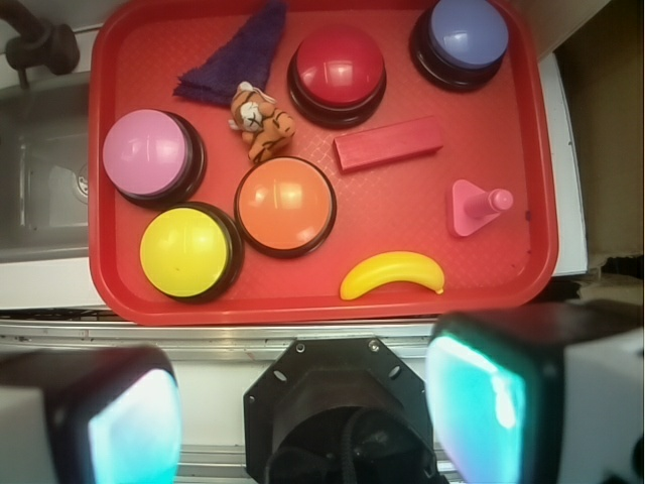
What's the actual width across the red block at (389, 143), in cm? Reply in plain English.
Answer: Maybe 3.2 cm.
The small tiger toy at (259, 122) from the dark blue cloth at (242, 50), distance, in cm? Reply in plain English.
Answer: 7.4 cm or so.
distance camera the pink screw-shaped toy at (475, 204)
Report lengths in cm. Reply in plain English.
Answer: Close to 26.3 cm.
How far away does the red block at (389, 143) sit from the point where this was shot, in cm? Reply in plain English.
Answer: Close to 28.1 cm.
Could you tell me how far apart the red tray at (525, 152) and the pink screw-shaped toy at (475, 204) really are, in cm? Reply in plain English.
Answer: Around 9.0 cm.
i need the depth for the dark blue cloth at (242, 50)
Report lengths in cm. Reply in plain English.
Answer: 27.8 cm, roughly.
